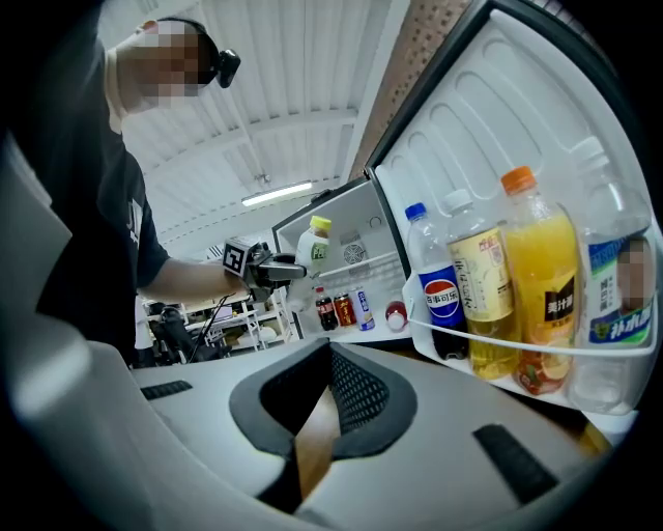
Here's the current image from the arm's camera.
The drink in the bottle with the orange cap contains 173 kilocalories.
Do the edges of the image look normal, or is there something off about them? The corners are black and the view is curved, as with a fisheye lens.
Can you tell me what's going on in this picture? A person in a dark T-shirt with a device strapped to their head holds a gripper-like tool beside an open fridge stocked with drinks, seen through a wide-angle camera.
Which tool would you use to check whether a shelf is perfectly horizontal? A spirit level
Please give distance of pixel 282,207 from the cola bottle at 440,297. Give it in metres. A rough figure will do. 3.6 metres.
Quick one: depth of the cola bottle at 440,297, in metres? A rough figure will do. 0.2 metres.
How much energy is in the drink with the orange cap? 173 kilocalories
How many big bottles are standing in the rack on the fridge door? There are four big bottles in the door rack.
please estimate depth for pixel 330,135
Give it in metres. A rough figure will do. 1.9 metres.
